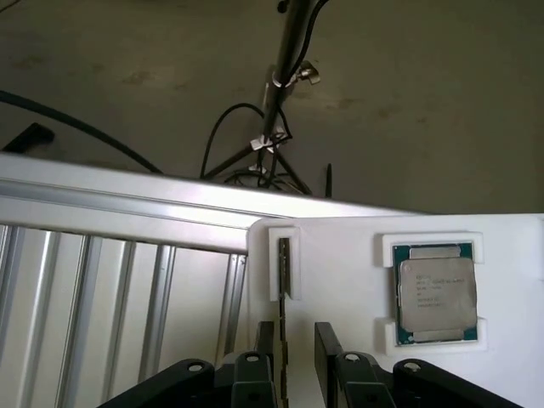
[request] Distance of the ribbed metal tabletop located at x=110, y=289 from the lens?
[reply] 0.184 metres.
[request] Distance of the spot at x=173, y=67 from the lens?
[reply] 1.076 metres.
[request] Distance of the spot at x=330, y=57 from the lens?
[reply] 1.132 metres.
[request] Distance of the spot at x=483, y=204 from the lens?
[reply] 1.137 metres.
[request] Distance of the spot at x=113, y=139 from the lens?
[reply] 0.344 metres.
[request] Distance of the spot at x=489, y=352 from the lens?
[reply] 0.191 metres.
